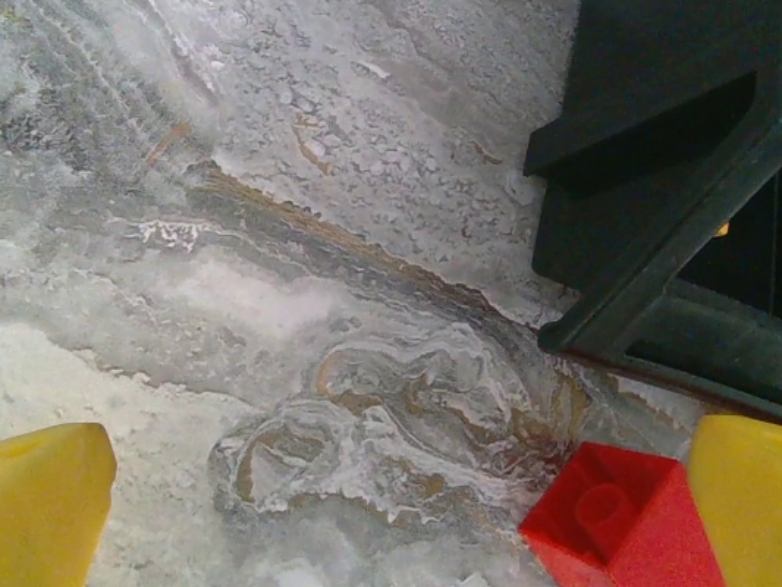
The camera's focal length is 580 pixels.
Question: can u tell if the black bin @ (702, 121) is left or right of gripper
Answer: right

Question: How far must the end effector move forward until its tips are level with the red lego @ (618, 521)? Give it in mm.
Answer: 21

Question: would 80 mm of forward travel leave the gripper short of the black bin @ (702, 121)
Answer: No

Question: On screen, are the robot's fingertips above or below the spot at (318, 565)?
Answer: Above

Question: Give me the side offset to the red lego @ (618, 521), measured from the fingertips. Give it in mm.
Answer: right: 51

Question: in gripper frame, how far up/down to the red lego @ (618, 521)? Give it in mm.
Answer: down: 43

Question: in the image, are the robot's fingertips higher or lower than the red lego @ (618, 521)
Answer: Higher

